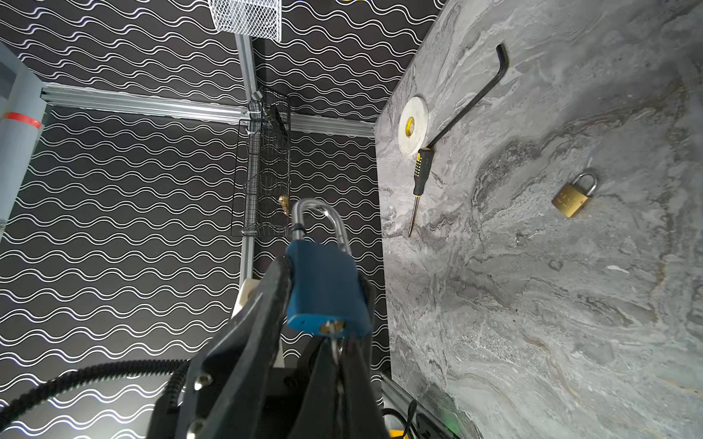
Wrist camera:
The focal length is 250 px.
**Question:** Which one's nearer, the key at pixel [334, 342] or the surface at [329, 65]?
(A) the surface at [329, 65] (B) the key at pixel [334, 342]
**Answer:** B

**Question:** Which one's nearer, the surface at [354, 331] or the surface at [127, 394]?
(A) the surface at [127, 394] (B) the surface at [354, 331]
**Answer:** B

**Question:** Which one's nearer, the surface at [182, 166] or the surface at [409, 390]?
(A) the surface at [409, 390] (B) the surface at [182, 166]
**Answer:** A

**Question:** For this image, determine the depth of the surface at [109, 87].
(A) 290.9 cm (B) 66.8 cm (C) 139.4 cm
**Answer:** B

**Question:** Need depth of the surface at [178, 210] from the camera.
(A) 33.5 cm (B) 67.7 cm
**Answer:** B

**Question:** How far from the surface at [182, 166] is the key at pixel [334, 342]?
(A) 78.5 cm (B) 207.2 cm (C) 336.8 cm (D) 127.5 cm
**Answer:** A

